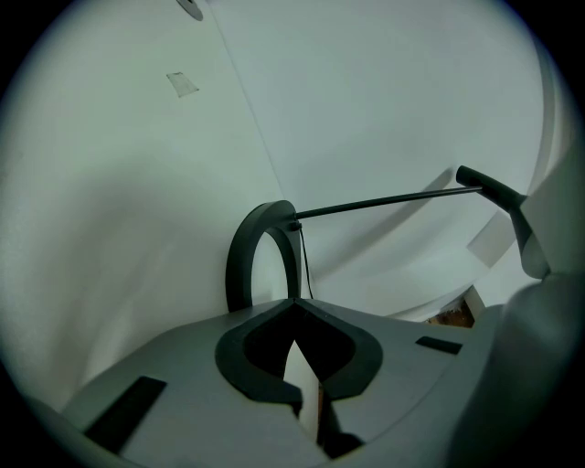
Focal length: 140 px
the spot at pixel (313, 181) vs the spot at pixel (333, 127) nearer - The spot at pixel (333, 127)
the spot at pixel (340, 193) vs the spot at pixel (366, 284) nearer - The spot at pixel (340, 193)
distance between the spot at pixel (333, 127) and the spot at pixel (366, 284) - 0.444 m
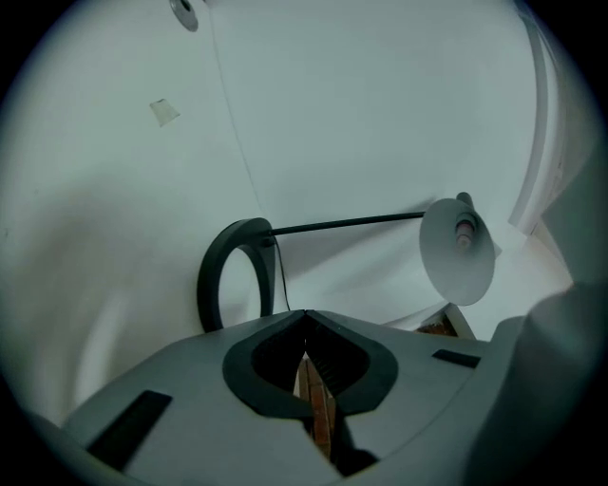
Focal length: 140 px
the thin stem located at (348, 223) vs the spot at pixel (180, 324) nearer - The spot at pixel (180, 324)
distance between the spot at pixel (191, 128) and the thin stem located at (348, 223) - 0.244 m
